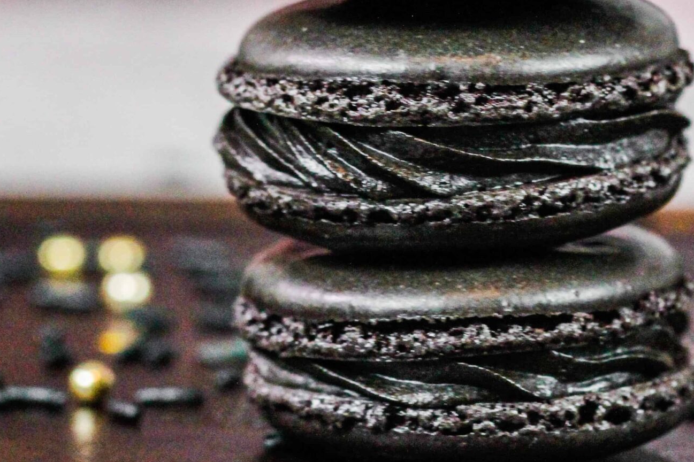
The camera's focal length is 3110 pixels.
> What is the real-world size of the black buttercream filling at <435, 153> at its longest? Tell me briefly.
I'd put the black buttercream filling at <435, 153> at 0.042 meters.
> Range to the black buttercream filling at <435, 153>? Tell me briefly.
Roughly 0.292 meters.
